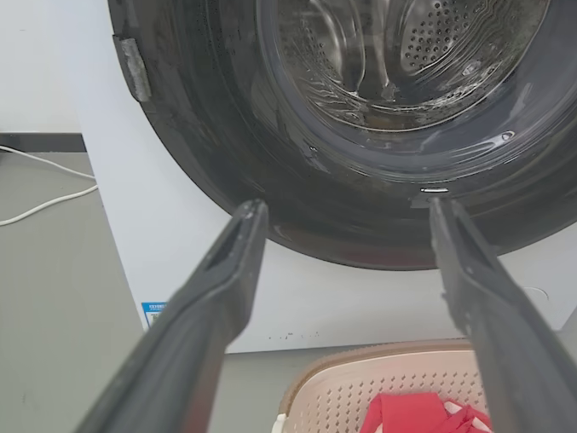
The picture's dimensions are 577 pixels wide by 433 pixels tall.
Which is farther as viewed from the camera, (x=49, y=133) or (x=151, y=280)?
(x=49, y=133)

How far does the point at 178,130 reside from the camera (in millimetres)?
357

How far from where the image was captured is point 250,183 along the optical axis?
1.286 ft

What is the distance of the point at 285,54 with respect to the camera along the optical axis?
1.188 ft

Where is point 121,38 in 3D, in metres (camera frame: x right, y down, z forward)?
(-0.119, -0.128, 0.312)

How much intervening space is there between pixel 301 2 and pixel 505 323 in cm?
34.7

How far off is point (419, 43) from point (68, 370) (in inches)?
25.41

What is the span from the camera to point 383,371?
49.4 centimetres

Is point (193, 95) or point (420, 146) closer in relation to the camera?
point (193, 95)

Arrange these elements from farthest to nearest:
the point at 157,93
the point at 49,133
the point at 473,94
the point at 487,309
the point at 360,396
the point at 49,133, the point at 360,396, the point at 473,94, the point at 157,93, the point at 487,309

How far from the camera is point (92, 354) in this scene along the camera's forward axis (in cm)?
67.8

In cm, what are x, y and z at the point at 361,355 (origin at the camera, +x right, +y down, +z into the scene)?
(8.3, 15.7, 47.7)

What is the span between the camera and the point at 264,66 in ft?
1.155

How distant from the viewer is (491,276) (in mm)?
73

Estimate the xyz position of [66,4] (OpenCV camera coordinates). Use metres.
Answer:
(-0.163, -0.157, 0.324)

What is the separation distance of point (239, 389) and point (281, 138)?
39.5 cm

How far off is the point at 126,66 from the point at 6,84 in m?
0.908

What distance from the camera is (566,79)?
0.357 metres

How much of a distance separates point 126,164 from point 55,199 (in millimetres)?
661

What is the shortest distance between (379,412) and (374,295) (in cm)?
13.9

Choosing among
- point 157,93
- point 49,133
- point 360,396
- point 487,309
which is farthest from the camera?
point 49,133

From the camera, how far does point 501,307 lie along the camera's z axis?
0.068 meters

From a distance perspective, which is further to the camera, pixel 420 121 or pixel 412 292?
pixel 412 292
